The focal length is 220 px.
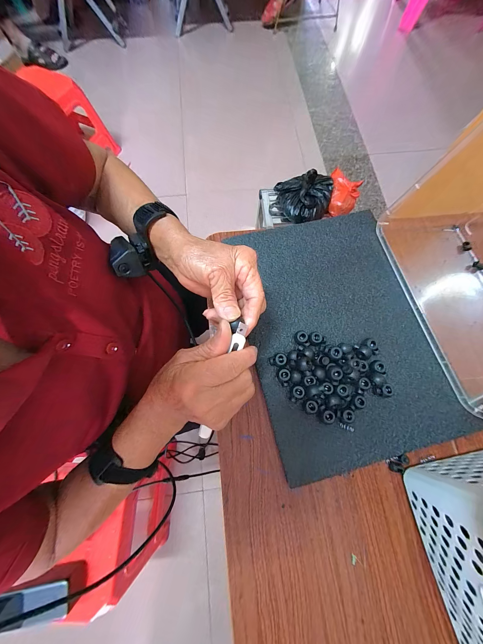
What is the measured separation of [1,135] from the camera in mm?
164

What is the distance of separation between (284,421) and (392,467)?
0.135 meters

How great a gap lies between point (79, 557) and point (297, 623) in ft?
1.507

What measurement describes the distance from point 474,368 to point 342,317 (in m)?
0.217

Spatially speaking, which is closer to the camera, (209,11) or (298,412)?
(298,412)

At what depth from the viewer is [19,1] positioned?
1237mm

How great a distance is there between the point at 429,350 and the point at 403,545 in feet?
0.737

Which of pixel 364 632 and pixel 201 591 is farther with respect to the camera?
pixel 201 591

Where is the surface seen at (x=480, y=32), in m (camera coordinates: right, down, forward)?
(1.476, -1.783, 1.355)

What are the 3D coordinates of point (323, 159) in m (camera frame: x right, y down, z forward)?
(0.408, -0.815, 1.101)

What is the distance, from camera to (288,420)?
26.7 centimetres

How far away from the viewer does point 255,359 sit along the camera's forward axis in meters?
0.213

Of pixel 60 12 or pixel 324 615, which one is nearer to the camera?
pixel 324 615

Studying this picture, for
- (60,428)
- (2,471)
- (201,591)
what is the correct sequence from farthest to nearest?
(201,591) > (60,428) > (2,471)

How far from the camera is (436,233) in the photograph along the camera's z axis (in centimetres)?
36.0

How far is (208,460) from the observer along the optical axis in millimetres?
699

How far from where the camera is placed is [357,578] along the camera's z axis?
0.229m

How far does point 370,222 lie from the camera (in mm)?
351

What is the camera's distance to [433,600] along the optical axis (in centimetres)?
22.4

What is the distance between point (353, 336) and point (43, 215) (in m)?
0.355

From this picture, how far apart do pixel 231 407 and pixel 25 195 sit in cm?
24.0

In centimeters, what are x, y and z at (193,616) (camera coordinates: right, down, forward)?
(-16.9, 104.0, 77.6)

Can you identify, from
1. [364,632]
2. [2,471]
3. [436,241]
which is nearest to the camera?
[2,471]
